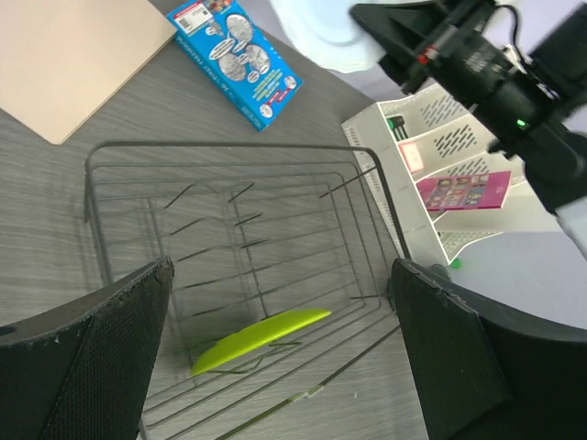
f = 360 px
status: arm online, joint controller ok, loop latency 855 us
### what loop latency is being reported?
855 us

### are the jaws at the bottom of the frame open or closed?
open

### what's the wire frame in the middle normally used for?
holding dishes to dry

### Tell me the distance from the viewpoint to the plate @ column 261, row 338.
297 mm.

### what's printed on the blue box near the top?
round silvery shapes

